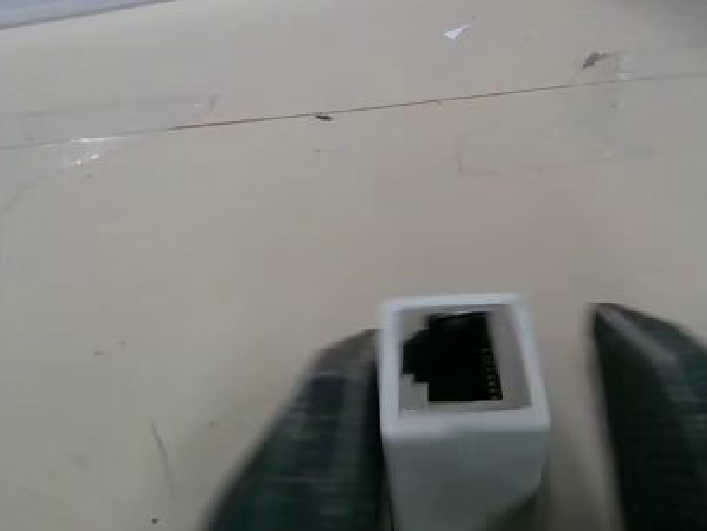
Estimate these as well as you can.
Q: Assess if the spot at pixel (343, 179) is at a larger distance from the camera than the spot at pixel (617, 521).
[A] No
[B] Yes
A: [B] Yes
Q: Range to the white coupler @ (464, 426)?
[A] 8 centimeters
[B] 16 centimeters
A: [A] 8 centimeters
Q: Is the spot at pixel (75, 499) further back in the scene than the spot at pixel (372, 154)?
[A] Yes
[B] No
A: [B] No
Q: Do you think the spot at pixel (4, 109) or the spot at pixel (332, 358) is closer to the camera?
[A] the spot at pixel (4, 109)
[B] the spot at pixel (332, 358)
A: [B] the spot at pixel (332, 358)
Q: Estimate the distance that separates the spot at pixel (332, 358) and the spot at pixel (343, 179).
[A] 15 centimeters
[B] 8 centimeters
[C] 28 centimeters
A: [B] 8 centimeters
